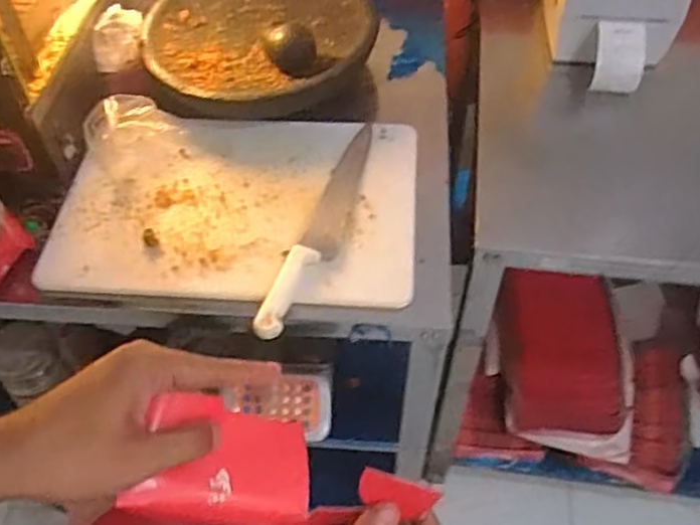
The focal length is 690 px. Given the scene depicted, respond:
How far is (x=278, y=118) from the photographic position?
96.4 centimetres

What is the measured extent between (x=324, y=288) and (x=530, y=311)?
0.794 metres

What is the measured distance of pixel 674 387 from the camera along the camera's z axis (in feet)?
4.568

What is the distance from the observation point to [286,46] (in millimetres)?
933

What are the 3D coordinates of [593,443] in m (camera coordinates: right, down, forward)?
(0.454, 0.336, 1.290)

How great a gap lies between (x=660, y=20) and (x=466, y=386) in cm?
60.4

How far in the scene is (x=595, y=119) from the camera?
1270mm

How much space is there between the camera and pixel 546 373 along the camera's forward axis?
4.529 feet

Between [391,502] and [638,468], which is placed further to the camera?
[638,468]

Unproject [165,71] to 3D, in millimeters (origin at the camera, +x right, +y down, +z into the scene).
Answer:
(-255, -264, 946)

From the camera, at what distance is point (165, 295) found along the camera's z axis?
31.18 inches

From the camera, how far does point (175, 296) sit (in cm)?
79.2

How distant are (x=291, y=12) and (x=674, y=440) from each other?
3.404ft

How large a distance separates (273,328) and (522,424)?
30.05 inches

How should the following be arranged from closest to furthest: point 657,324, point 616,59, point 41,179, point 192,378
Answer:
point 192,378 < point 41,179 < point 616,59 < point 657,324

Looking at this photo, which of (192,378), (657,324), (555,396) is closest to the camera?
(192,378)

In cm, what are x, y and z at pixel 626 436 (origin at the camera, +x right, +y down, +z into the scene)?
(51.1, 32.3, 128.4)

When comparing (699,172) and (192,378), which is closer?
(192,378)

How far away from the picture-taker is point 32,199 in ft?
2.937

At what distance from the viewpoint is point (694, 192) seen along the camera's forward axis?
1.276 m

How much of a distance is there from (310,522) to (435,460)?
40.36 inches

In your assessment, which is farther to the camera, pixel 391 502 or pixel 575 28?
pixel 575 28

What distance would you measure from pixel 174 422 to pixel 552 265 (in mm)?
577
